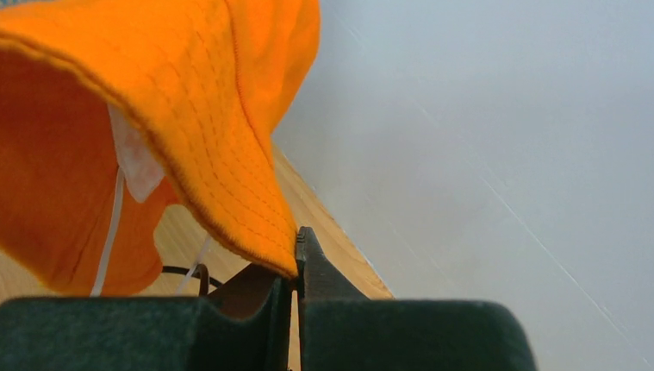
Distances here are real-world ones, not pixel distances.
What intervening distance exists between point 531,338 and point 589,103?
28.1 centimetres

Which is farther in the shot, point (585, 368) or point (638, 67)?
point (585, 368)

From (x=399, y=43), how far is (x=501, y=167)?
0.180 meters

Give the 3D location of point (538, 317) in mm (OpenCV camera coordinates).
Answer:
(245, 153, 435)

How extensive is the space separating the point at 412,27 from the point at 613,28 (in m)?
0.179

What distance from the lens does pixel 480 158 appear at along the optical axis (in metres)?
0.415

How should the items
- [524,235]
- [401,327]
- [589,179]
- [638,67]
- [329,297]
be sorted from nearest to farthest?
[401,327] < [329,297] < [638,67] < [589,179] < [524,235]

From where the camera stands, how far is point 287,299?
0.292ft

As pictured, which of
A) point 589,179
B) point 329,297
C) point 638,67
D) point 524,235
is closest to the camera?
point 329,297

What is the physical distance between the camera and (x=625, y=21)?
0.305m

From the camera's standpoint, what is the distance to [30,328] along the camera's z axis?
31 mm

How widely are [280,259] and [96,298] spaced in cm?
7.1

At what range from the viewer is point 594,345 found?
0.406 meters

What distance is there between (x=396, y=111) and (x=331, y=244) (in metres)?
0.224

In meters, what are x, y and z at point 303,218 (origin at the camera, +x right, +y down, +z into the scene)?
(-0.036, 0.051, 0.568)

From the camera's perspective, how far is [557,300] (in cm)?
41.4

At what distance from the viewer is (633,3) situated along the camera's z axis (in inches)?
11.75

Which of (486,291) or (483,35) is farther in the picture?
(486,291)

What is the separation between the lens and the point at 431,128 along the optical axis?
43.9 cm

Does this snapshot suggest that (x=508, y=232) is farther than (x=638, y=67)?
Yes

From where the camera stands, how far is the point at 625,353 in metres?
0.389

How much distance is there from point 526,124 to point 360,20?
0.730ft

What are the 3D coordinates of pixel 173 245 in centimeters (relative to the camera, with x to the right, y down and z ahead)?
(-18.8, 7.3, 44.5)
